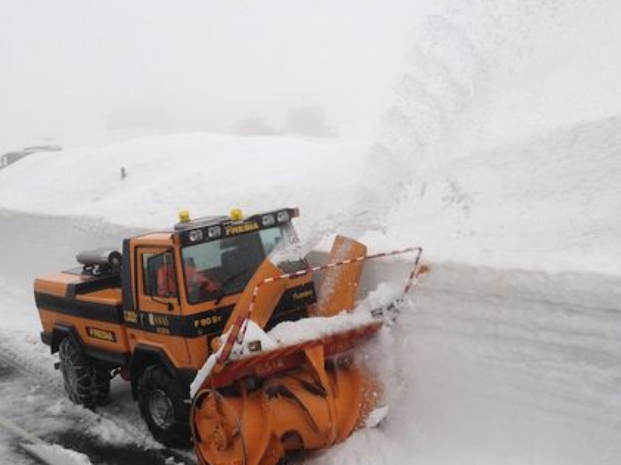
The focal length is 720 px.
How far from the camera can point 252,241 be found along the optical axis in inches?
315

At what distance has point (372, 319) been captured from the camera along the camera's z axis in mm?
7537

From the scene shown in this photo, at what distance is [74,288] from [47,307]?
3.40 ft

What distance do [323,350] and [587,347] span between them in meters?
2.48

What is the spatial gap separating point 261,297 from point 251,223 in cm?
112

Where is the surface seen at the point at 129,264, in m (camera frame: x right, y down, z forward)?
(-2.06, 0.37, 8.06)

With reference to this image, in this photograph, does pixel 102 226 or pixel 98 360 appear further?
pixel 102 226

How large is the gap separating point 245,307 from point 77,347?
11.5 ft

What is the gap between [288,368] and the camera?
281 inches

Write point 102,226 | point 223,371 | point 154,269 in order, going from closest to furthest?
point 223,371 → point 154,269 → point 102,226

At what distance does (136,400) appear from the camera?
8754mm

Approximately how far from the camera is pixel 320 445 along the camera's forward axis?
711 centimetres

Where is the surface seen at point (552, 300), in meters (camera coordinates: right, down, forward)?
(2.34, 0.66, 7.05)

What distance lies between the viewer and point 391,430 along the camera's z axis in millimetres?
7878

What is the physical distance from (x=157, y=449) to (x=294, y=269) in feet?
8.42

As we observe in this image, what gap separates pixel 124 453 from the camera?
7923mm

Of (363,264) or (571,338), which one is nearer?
(571,338)

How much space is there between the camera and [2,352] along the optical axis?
40.8 feet

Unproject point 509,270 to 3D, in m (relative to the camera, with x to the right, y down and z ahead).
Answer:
(2.03, 0.40, 7.42)

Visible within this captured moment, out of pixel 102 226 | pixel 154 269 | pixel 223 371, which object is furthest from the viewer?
pixel 102 226

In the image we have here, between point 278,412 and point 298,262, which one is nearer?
point 278,412

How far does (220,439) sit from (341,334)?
1569 mm

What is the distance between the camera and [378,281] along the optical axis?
8905 mm
